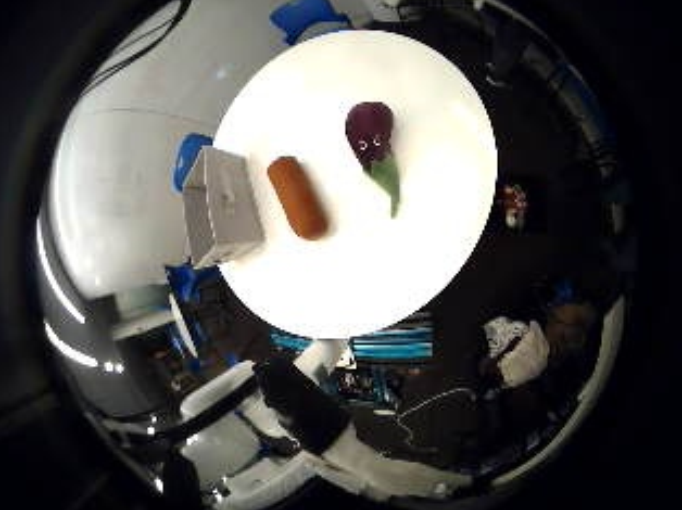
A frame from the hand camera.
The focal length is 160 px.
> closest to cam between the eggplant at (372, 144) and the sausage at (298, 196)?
The eggplant.
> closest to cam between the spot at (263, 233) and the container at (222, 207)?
The container at (222, 207).
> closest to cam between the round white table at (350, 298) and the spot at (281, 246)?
The round white table at (350, 298).
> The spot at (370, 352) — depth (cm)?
Roughly 44 cm.
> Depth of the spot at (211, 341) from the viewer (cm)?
Roughly 274 cm.
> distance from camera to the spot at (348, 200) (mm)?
Roughly 339 mm.
